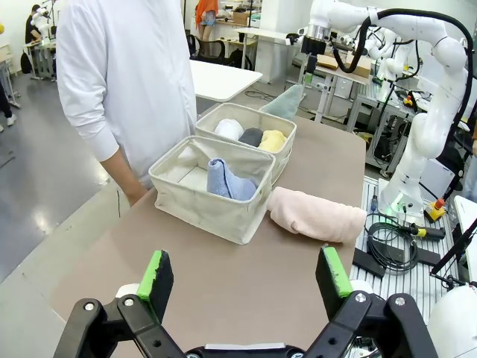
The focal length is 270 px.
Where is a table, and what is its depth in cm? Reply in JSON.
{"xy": [187, 283], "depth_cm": 55.7}
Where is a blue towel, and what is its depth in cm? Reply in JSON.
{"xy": [231, 180], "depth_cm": 62.8}
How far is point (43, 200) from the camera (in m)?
1.816
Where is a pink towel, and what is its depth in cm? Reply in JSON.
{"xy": [317, 215], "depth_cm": 63.9}
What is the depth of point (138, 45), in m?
0.614
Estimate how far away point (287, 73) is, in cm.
456.1
